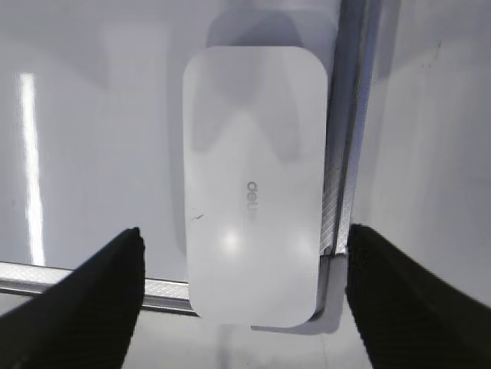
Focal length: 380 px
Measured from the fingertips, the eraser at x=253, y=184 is 58 millimeters away.
